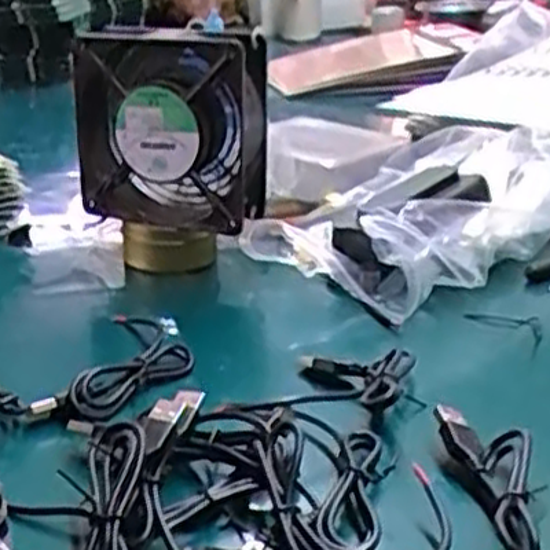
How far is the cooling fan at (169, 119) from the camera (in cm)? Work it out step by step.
Opposite edges: (169, 28), (169, 227)
Actual size ≈ 12.9 cm
Size in pixels = 227 − 28 = 199 px
Focal length ≈ 930 px
Depth = focal length × actual size / size in pixels = 930 × 12.9 / 199 = 60.3 cm
